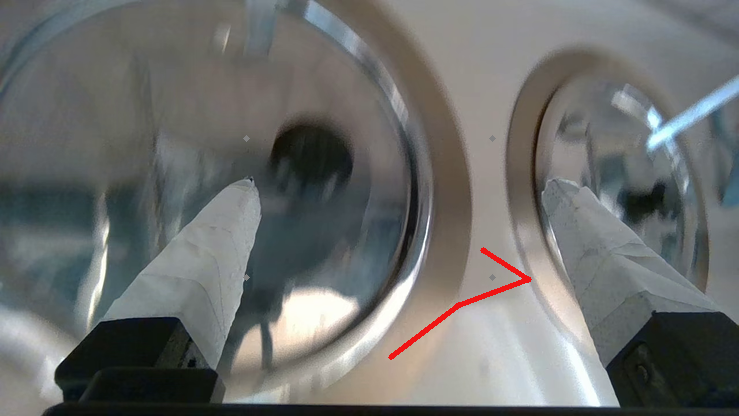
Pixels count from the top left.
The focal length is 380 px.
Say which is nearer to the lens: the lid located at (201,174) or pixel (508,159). the lid located at (201,174)
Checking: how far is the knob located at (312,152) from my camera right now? 9.1 inches
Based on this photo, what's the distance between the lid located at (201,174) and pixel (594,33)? 15.5 inches
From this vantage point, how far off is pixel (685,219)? 15.5 inches
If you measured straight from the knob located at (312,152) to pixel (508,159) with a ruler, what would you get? 6.4 inches
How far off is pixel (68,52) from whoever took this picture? 7.2 inches
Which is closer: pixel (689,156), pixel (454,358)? pixel (454,358)
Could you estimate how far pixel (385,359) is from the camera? 9.0 inches
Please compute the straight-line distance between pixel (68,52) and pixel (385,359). 9.2 inches
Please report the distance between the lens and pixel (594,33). 14.7 inches
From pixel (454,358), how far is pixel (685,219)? 12.8 inches
